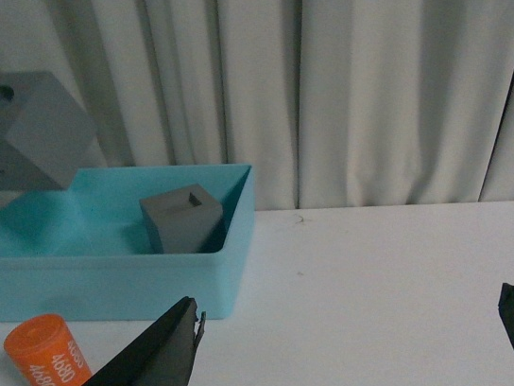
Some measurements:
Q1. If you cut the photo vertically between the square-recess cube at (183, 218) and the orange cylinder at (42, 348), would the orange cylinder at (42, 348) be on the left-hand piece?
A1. Yes.

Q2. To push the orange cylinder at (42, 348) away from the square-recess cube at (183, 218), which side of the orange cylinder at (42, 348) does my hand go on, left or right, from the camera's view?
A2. Right.

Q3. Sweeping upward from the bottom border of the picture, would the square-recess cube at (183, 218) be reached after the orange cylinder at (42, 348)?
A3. Yes.

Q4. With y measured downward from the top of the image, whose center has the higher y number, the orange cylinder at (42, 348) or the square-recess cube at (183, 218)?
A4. The orange cylinder.

